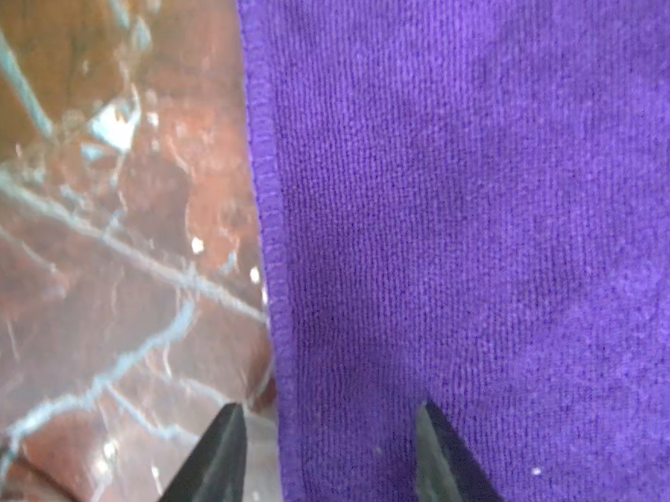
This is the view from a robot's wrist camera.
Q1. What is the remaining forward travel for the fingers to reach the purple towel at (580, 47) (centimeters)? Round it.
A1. Roughly 3 cm.

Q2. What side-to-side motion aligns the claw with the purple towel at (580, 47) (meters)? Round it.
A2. 0.05 m to the right.

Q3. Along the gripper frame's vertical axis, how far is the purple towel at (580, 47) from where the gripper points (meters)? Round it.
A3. 0.08 m up.

